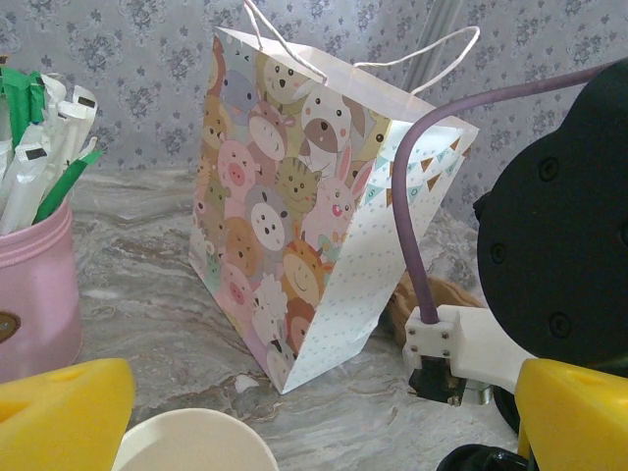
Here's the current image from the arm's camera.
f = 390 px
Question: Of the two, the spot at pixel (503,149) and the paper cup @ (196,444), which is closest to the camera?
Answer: Pretty sure it's the paper cup @ (196,444).

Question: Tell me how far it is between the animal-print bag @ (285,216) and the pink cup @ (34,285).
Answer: ~18.1 centimeters

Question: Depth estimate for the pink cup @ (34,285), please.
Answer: The depth is 25.5 centimeters.

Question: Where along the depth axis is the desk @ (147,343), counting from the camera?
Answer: Somewhere near 36.8 centimeters.

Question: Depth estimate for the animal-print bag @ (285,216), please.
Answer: 31.8 centimeters from the camera.

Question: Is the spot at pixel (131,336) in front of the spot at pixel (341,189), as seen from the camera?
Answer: Nope

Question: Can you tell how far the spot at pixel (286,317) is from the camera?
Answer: About 33.9 centimeters from the camera.

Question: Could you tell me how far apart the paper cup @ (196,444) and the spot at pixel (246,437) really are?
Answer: Around 3.1 centimeters, point to point.

